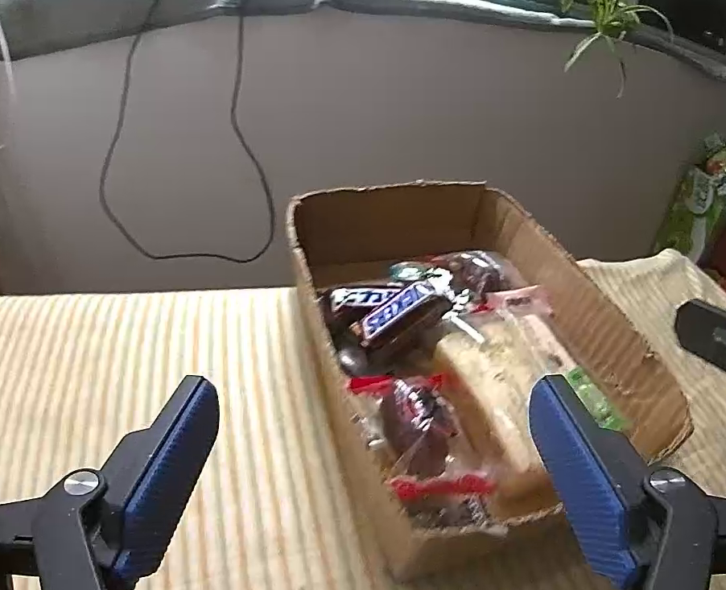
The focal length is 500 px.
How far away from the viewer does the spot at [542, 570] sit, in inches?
Depth: 8.3 inches.
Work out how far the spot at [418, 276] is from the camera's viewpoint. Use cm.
It's about 34.2 centimetres away.
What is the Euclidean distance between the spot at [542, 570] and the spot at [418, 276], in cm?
Around 20.8 centimetres, point to point.
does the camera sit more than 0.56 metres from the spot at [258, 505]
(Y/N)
N
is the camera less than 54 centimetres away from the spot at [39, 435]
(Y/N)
Y
